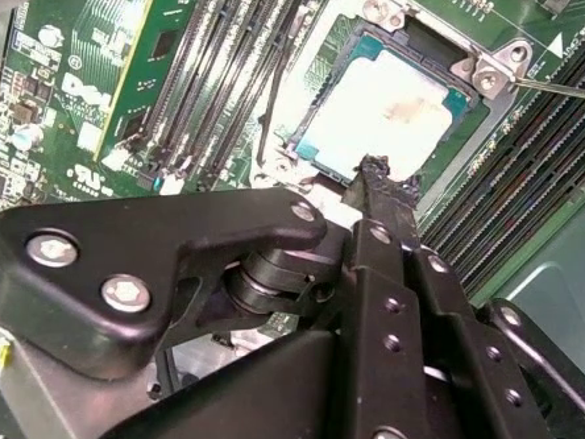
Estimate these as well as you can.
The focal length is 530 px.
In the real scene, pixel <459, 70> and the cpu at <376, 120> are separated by 34 millimetres, point to point.
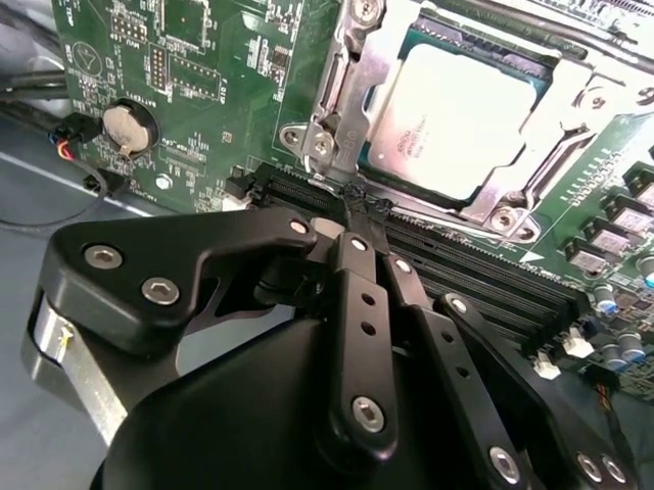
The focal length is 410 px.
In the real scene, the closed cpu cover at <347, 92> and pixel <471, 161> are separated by 46 millimetres, point to point.
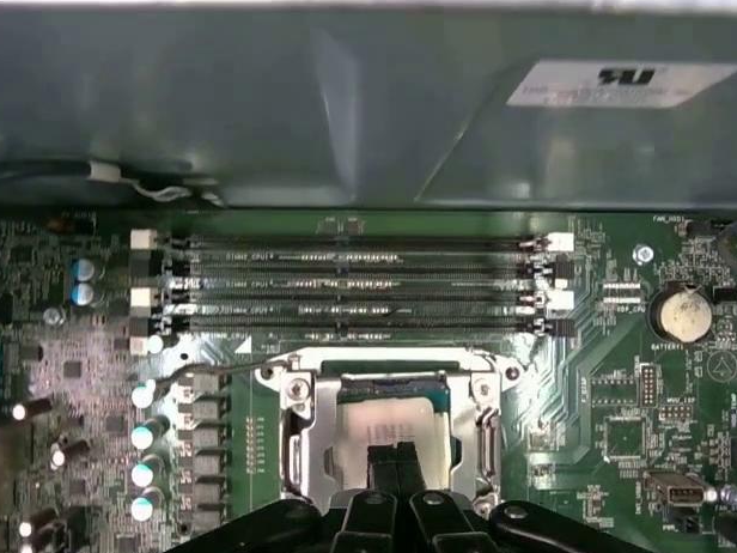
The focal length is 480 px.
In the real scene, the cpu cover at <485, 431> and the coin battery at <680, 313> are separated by 87 millimetres, point to point.
